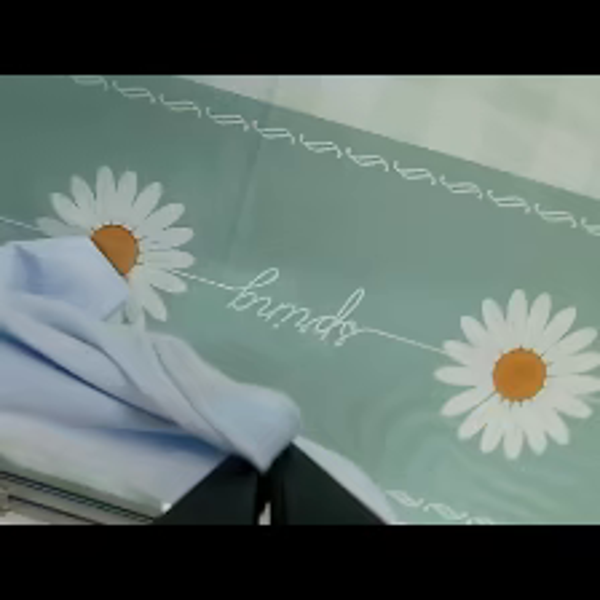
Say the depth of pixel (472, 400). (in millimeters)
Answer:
463 millimeters
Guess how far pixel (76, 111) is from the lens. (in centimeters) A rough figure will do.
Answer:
45 centimeters
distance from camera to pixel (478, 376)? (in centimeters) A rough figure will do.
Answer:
46 centimeters
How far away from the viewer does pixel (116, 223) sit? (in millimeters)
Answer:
457 millimeters
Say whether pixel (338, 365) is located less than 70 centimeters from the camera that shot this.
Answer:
Yes
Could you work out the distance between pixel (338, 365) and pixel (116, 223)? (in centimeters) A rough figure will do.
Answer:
20 centimeters
